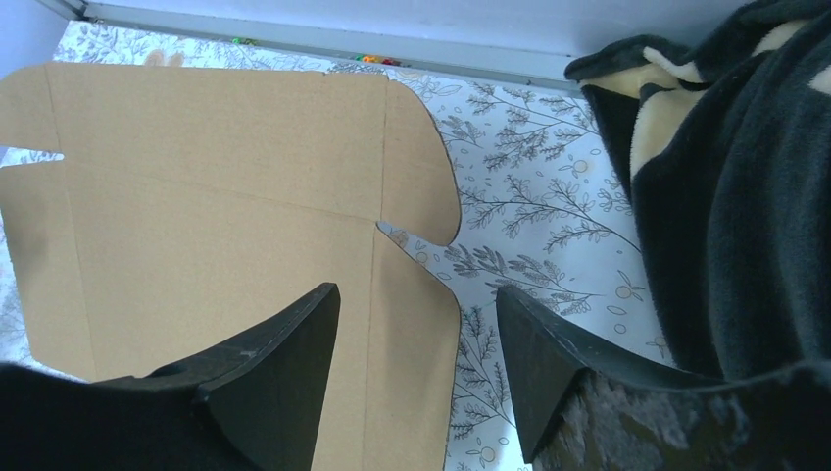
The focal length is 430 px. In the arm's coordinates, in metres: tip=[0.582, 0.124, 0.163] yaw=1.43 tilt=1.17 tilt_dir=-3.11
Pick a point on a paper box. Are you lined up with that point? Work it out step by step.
Paper box: at (220, 188)
Where the gripper would land, going straight down: (428, 296)
Offset right in the picture ≈ -0.115 m
Offset up in the picture ≈ 0.062 m
Picture right, in the arm's axes = (cos(yaw), sin(yaw)) = (cos(1.43), sin(1.43)) = (0.140, 0.990)
Picture up, in the arm's axes = (-sin(yaw), cos(yaw)) = (-0.990, 0.140)
Move = offset right × picture right + offset up × picture up = -0.115 × (0.140, 0.990) + 0.062 × (-0.990, 0.140) = (-0.077, -0.105) m
Goal = tip + move = (0.582, 0.124) + (-0.077, -0.105) = (0.505, 0.019) m
Distance to move = √((-0.077)² + (-0.105)²) = 0.130 m
Lined up (within 0.02 m)? 0.130 ≥ 0.02, so no
